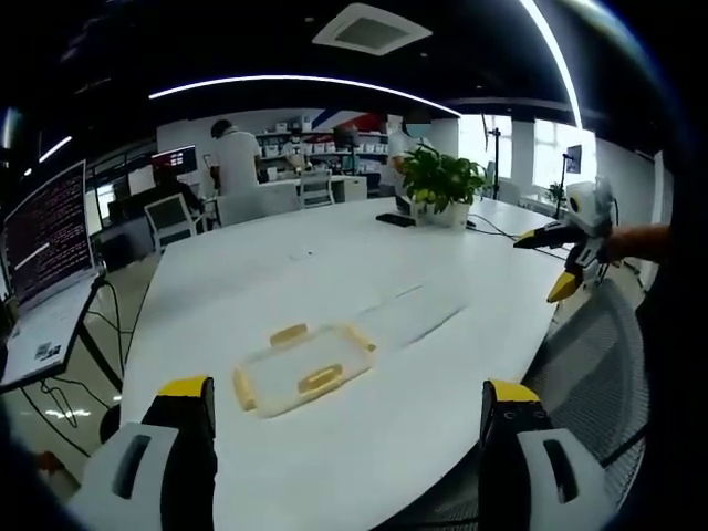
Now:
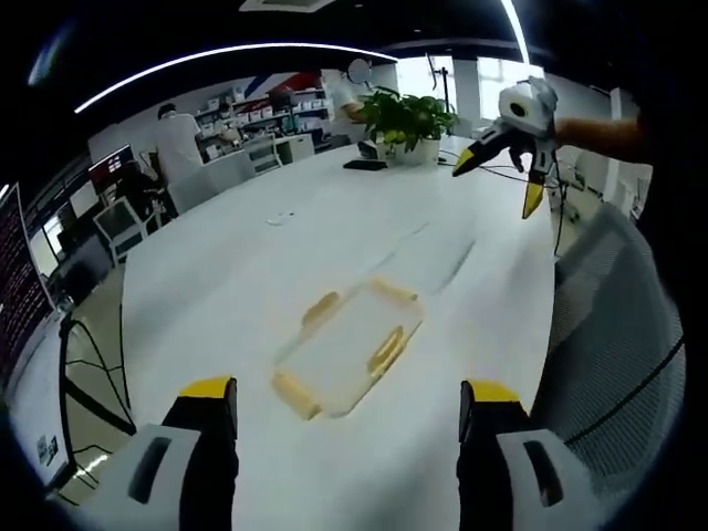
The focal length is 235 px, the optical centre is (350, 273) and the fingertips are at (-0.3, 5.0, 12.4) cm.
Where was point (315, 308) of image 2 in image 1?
[283, 332]
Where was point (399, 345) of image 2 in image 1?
[337, 381]
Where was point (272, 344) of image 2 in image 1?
[244, 350]
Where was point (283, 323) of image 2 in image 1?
[262, 337]
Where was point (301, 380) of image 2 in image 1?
[250, 380]
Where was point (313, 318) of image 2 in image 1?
[280, 340]
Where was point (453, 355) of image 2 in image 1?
[383, 404]
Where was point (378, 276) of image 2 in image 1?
[351, 323]
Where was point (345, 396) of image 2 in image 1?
[277, 403]
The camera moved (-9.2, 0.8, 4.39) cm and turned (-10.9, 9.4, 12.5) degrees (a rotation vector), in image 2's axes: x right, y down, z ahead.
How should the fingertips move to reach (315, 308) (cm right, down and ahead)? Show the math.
Match in image 1: (283, 332)
Lens distortion: small
Without the rotation = (283, 332) rotated by (10.9, -9.4, -12.5) degrees = (253, 306)
Disparity in x = 253 − 315 = -62 px
Pixels from centre = 253 − 350 = -97 px
Depth = (focal length × move right − pixels from centre × move ahead) ÷ disparity = (235 × (-9.2) − (-97) × 4.39) ÷ (-62) = (-2162 − (-425.83)) ÷ (-62) = -1736.17 ÷ (-62) = 28.0 cm
Right of the camera = (x − centre x) × depth ÷ focal length = (315 − 350) × 28.0 ÷ 235 = -4.2 cm
Down from the camera = (y − centre y) × depth ÷ focal length = (308 − 273) × 28.0 ÷ 235 = 4.2 cm
Offset = (right, down, depth) − fingertips = (-4.2, 4.2, 28.0) − (-0.3, 5.0, 12.4) = (-3.9, -0.8, 15.6) cm
Would closing now pinch that exact spot? no
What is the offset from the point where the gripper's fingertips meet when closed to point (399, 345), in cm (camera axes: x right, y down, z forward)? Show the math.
Match in image 1: (337, 381)
Lens distortion: small
Without the rotation = (337, 381) rotated by (10.9, -9.4, -12.5) degrees = (318, 336)
Disparity in x = 318 − 399 = -81 px
Pixels from centre = 318 − 350 = -32 px
Depth = (focal length × move right − pixels from centre × move ahead) ÷ disparity = (235 × (-9.2) − (-32) × 4.39) ÷ (-81) = (-2162 − (-140.48)) ÷ (-81) = -2021.52 ÷ (-81) = 25.0 cm
Right of the camera ≈ 5.6 cm
Down from the camera ≈ 8.0 cm
Offset = (right, down, depth) − fingertips = (5.6, 8.0, 25.0) − (-0.3, 5.0, 12.4) = (5.9, 3.0, 12.6) cm
Would closing now pinch that exact spot? no
